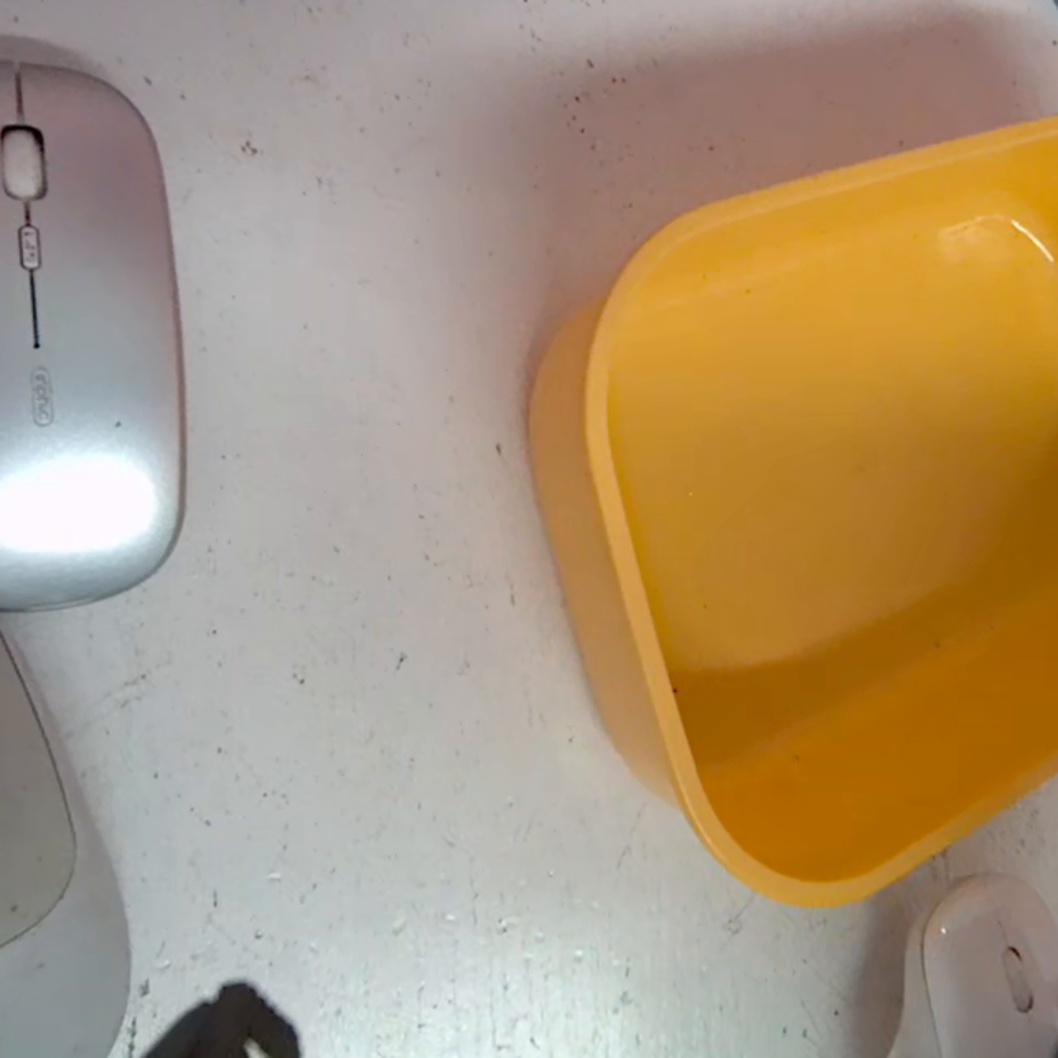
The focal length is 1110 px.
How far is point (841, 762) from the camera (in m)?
0.336
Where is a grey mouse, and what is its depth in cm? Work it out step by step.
Position in the image: (20, 195)
Edges: (10, 61), (44, 607)
Size in pixels = √((44 - 10)² + (607 - 61)²) = 547 px
Physical size ≈ 11.0 cm
Distance from the camera = focal length · physical size / size in pixels = 1110 · 11.0 / 547 = 22.3 cm
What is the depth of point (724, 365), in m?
0.337
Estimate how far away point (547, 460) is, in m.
0.280
